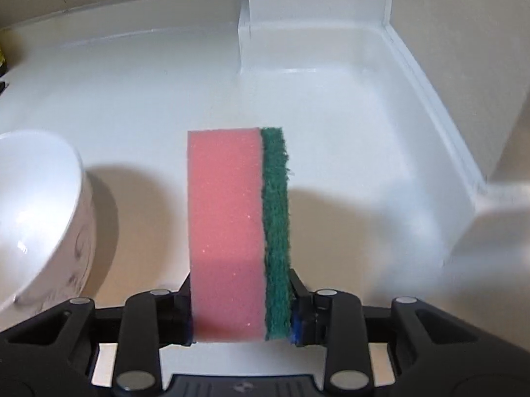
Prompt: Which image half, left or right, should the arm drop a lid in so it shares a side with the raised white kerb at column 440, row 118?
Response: Right.

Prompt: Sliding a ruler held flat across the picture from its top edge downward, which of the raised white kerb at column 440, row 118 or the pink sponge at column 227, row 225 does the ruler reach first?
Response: The raised white kerb.

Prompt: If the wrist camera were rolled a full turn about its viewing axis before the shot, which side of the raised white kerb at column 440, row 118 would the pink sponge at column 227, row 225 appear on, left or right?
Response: Left.

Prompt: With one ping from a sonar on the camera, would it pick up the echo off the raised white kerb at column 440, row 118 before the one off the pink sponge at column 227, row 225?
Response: No.

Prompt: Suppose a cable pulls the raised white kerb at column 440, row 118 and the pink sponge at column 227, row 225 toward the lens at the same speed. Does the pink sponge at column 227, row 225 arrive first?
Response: Yes.

